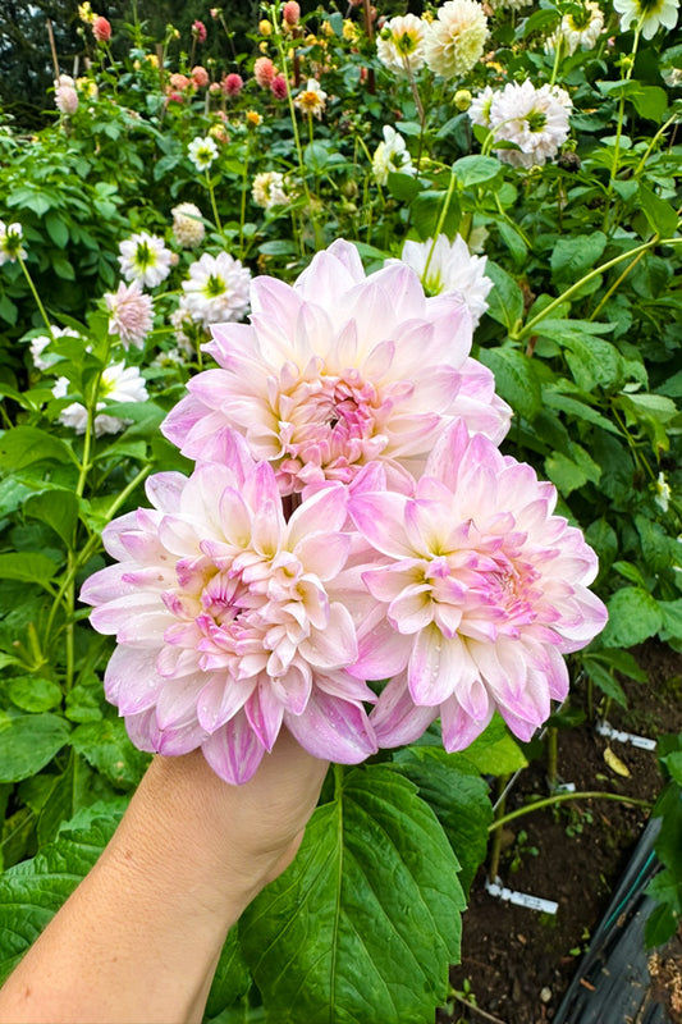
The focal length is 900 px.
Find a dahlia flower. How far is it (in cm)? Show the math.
Position in the image: (335, 374)
Edge pixels: (172, 410), (468, 348)
Size in the image = √((468 − 172)² + (410 − 348)²) = 302 px
True size ≈ 15.1 cm
Depth = focal length × true size / size in the image = 900 × 15.1 / 302 = 45.0 cm
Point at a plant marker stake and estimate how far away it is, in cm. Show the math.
Position in the image: (520, 897)
Edge pixels: (485, 885), (555, 910)
Size in the image = √((555 − 485)² + (910 − 885)²) = 74 px
True size ≈ 10.4 cm
Depth = focal length × true size / size in the image = 900 × 10.4 / 74 = 126.5 cm
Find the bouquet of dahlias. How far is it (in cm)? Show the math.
Position in the image: (339, 540)
Edge pixels: (239, 782), (439, 295)
Size in the image = √((439 − 239)² + (782 − 295)²) = 526 px
True size ≈ 25.0 cm
Depth = focal length × true size / size in the image = 900 × 25.0 / 526 = 42.8 cm
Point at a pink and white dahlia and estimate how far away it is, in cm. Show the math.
Position in the image: (230, 618)
Edge pixels: (187, 478), (269, 749)
Size in the image = √((269 − 187)² + (749 − 478)²) = 283 px
True size ≈ 13.3 cm
Depth = focal length × true size / size in the image = 900 × 13.3 / 283 = 42.3 cm
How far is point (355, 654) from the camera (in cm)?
40.2
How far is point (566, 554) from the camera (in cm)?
43.4
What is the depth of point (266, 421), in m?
0.447
